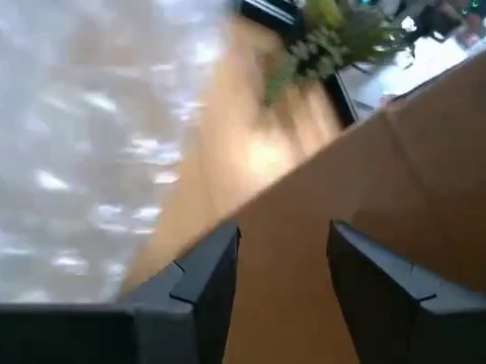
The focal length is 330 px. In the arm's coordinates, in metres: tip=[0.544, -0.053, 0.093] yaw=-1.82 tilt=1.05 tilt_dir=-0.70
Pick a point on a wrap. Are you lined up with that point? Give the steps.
Wrap: pixel (28, 152)
Where the gripper would land if lowered straight down: (154, 298)
Offset right in the picture ≈ -0.085 m
Offset up in the picture ≈ 0.067 m
Picture right, in the arm's axes = (cos(yaw), sin(yaw)) = (cos(-1.82), sin(-1.82)) = (-0.247, -0.969)
Picture up, in the arm's axes = (-sin(yaw), cos(yaw)) = (0.969, -0.247)
Move = offset right * picture right + offset up * picture up = -0.085 * (-0.247, -0.969) + 0.067 * (0.969, -0.247) = (0.086, 0.066) m
Goal = tip + move = (0.544, -0.053) + (0.086, 0.066) = (0.630, 0.013) m
Distance to move = sqrt(0.086^2 + 0.066^2) = 0.108 m
Lined up (within 0.02 m)? 0.108 >= 0.02, so no
